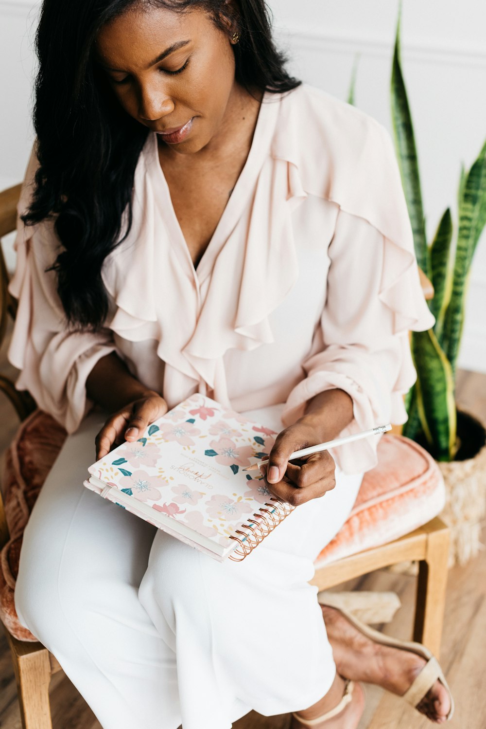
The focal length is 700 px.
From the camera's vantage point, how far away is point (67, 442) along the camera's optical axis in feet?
4.33

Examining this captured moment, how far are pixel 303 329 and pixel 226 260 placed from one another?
195 millimetres

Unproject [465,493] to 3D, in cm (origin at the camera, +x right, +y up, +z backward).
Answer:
(54, -32, -171)

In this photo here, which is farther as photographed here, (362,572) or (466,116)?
(466,116)

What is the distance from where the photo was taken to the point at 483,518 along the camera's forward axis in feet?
6.36

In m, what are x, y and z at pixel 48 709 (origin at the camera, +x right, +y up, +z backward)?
(-0.32, -0.56, -1.14)

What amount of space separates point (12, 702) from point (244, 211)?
3.61ft

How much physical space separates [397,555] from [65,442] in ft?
2.18

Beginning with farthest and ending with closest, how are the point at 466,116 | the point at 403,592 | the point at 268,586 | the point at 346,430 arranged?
the point at 466,116, the point at 403,592, the point at 346,430, the point at 268,586

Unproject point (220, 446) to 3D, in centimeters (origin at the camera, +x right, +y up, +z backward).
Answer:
(-3, -12, -107)

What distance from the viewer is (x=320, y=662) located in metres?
1.09

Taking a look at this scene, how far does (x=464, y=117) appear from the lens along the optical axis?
2.13 meters

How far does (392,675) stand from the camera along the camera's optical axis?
4.22ft

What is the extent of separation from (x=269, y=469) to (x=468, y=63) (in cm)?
162

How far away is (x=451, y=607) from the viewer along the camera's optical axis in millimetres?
1660

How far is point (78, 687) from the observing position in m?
1.07

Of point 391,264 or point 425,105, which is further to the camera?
point 425,105

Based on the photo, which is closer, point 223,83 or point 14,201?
point 223,83

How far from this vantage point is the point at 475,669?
4.91 ft

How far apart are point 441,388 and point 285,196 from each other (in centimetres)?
70

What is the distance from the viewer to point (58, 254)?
1290mm

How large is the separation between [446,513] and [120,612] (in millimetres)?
960

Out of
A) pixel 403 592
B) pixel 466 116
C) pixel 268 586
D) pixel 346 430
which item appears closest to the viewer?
pixel 268 586
